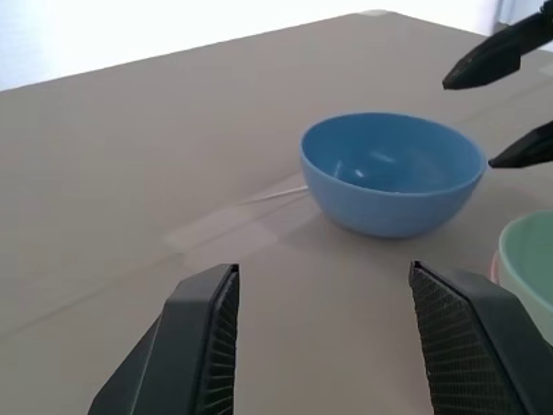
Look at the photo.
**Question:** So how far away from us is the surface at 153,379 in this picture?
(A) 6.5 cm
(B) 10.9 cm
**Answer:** (A) 6.5 cm

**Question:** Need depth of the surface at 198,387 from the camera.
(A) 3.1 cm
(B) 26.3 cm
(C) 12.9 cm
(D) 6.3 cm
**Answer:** (D) 6.3 cm

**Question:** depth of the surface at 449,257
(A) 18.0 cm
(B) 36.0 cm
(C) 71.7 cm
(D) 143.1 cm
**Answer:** (B) 36.0 cm

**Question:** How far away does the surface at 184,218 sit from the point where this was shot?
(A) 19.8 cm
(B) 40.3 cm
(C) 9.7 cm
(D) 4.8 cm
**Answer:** (B) 40.3 cm

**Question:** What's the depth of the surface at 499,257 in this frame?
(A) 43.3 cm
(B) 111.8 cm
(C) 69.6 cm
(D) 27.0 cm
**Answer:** (D) 27.0 cm

